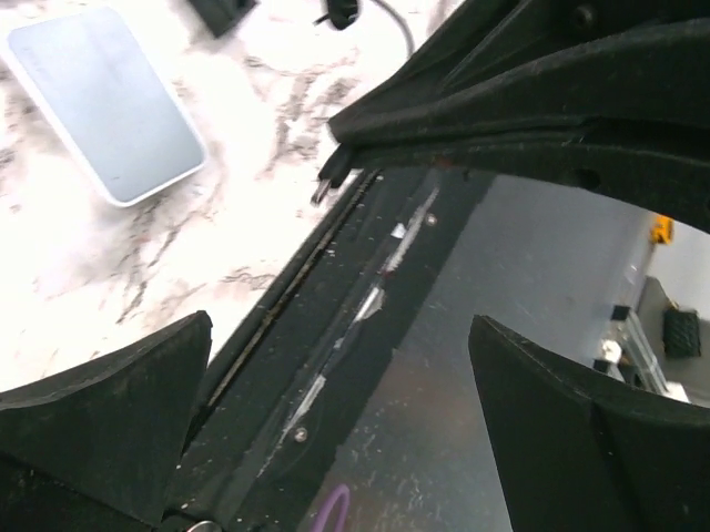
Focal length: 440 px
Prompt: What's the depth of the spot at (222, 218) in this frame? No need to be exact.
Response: around 12 in

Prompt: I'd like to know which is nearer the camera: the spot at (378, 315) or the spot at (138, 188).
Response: the spot at (138, 188)

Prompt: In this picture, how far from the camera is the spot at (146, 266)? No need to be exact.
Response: around 11 in

